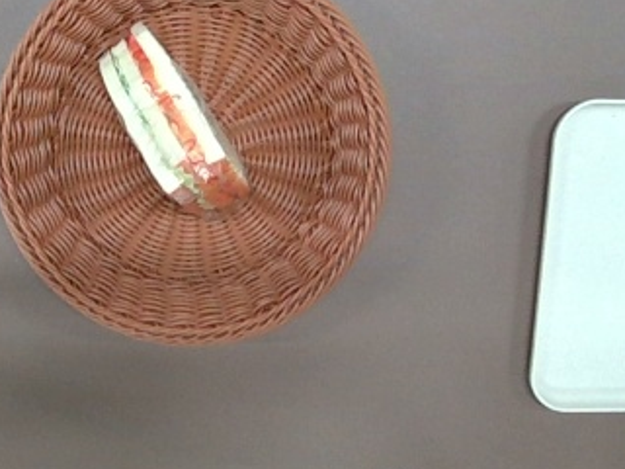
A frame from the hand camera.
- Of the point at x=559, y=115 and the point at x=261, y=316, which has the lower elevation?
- The point at x=559, y=115
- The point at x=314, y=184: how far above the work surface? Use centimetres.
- 1.6 centimeters
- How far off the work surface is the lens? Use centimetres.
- 61.5 centimeters
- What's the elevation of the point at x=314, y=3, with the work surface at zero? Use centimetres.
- 5.9 centimeters
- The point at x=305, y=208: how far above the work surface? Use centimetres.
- 1.5 centimeters
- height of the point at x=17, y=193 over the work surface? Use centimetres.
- 4.9 centimeters
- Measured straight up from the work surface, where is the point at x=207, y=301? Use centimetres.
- 2.8 centimeters
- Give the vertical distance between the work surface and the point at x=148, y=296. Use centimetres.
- 2.8 centimeters
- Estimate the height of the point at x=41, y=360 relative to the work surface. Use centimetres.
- 0.0 centimeters
